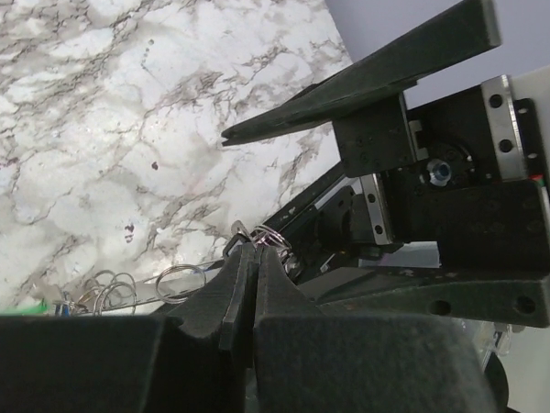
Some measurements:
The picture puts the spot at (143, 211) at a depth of 0.410 m.
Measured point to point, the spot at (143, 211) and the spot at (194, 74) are 0.195 m apart.
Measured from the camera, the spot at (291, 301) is 0.086 m away.
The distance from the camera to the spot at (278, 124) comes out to 0.165 m.
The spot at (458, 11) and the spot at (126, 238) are 0.365 m apart.
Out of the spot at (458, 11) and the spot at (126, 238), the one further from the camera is the spot at (126, 238).
